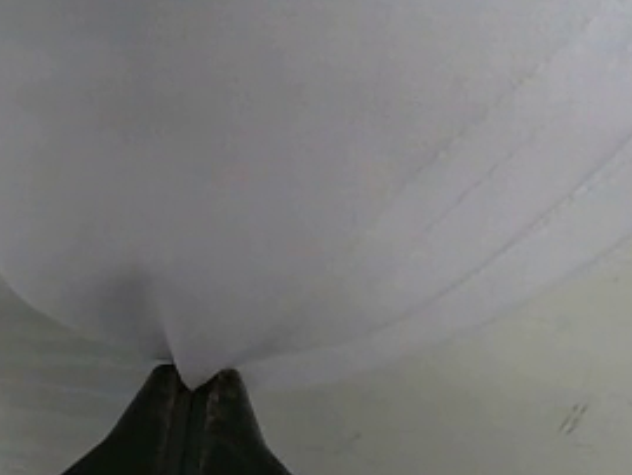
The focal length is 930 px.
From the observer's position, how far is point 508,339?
157 mm

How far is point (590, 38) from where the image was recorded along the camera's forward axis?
0.137 metres

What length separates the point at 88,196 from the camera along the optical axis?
5.46 inches

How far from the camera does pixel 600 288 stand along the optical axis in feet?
0.508

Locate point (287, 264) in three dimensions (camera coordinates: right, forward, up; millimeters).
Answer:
(-5, 147, -4)

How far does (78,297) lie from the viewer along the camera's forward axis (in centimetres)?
14.4

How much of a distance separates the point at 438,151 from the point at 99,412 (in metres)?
0.070

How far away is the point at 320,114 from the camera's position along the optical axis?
0.138 metres

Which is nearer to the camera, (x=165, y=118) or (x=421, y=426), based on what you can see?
(x=165, y=118)

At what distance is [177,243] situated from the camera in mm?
144

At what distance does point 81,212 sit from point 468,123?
0.197 ft

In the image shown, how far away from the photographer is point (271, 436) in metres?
0.159

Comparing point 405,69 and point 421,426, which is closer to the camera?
point 405,69

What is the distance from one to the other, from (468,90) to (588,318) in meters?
0.045

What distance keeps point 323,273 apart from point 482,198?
0.090 ft

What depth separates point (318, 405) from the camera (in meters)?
0.158

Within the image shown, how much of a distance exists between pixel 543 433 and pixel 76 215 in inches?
3.54

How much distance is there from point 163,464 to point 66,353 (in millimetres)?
55

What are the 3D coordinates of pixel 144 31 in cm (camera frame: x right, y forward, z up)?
(-2.4, 13.0, 2.9)

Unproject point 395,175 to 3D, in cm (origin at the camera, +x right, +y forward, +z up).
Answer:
(1.2, 14.3, 0.9)
